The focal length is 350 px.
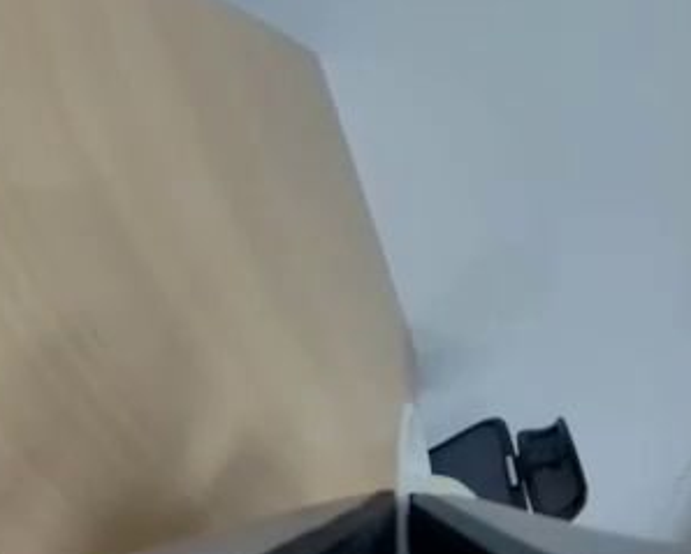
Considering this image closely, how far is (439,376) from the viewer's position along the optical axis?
1.20 meters

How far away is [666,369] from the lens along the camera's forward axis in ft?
3.50

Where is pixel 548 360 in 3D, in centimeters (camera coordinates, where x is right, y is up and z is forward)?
(73.6, -29.2, 111.7)

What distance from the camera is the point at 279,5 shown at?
823 millimetres

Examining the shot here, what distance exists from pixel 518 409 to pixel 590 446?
503mm

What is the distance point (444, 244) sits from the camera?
102.9 cm

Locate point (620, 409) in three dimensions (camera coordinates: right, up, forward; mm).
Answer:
(1176, -543, 1163)

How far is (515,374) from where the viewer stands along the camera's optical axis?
115.4 centimetres

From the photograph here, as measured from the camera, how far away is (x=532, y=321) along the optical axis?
42.17 inches

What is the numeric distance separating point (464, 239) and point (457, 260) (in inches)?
2.72

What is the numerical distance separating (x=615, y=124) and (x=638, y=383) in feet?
3.39

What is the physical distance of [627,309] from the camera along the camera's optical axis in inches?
39.46

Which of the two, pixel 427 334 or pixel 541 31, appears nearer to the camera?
pixel 541 31

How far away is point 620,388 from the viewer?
112.2 cm

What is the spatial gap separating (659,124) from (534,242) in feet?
1.79

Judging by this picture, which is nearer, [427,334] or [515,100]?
[515,100]

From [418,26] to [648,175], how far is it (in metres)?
0.80

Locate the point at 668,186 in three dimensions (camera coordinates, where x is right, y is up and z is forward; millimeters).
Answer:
(999, 323, 836)

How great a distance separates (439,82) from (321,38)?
0.33 meters

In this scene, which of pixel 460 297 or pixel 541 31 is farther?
pixel 460 297

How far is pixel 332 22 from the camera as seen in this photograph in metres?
0.83
